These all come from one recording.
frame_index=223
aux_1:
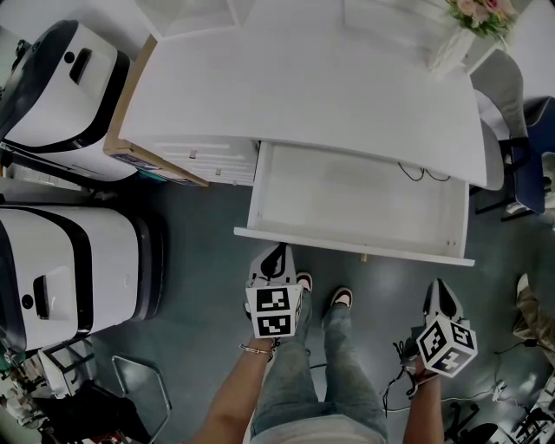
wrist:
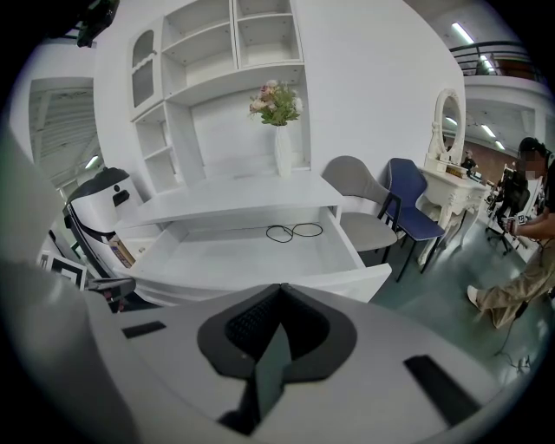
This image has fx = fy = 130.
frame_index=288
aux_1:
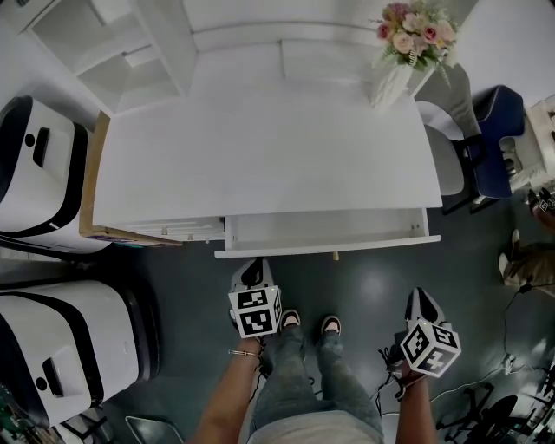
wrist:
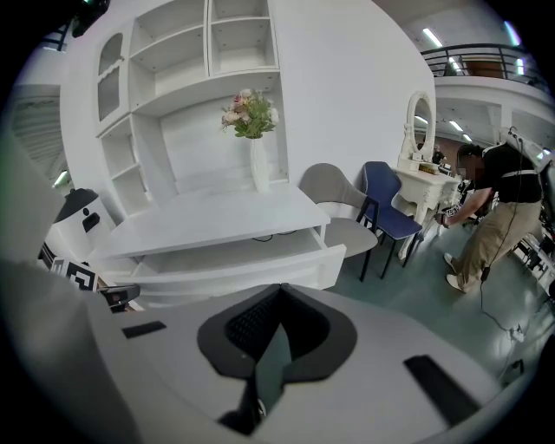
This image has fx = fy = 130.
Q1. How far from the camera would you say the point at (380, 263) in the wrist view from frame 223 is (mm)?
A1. 936

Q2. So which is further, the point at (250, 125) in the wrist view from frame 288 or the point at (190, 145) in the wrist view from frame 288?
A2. point at (190, 145) in the wrist view from frame 288

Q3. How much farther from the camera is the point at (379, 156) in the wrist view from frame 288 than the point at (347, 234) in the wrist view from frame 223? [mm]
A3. 208

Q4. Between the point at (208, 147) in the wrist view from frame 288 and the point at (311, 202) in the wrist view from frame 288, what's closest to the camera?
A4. point at (311, 202) in the wrist view from frame 288

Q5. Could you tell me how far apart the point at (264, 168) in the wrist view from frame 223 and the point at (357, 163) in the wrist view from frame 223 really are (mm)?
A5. 622

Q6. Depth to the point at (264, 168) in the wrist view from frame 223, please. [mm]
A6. 757

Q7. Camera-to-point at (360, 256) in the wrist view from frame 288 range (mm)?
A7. 1098

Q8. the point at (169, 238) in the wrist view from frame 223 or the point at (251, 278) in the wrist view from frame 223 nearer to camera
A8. point at (251, 278) in the wrist view from frame 223

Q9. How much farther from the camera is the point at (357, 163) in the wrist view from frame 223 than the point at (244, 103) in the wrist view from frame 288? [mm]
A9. 448

